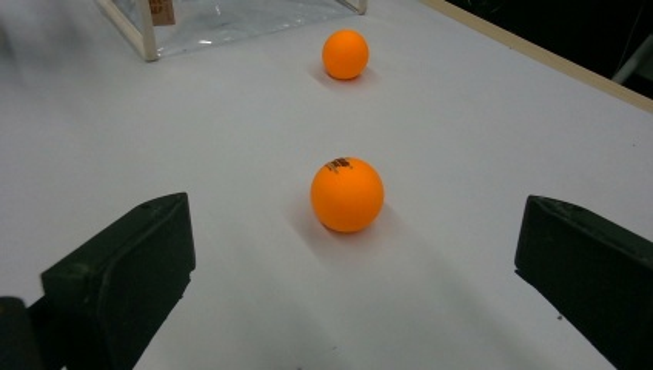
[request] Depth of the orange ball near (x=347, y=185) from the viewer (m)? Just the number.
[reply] 0.164
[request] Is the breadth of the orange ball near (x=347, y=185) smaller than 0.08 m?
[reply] yes
